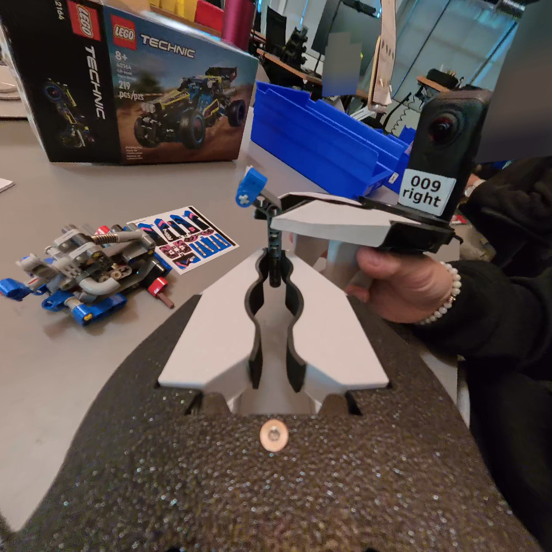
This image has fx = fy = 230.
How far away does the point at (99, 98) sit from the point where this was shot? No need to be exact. 0.24 m
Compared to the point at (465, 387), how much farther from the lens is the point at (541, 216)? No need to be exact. 0.49 m
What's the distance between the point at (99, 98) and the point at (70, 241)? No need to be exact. 0.20 m
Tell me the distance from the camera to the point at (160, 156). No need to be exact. 0.32 m
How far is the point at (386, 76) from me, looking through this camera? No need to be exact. 1.03 m
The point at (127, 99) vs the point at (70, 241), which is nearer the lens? the point at (70, 241)
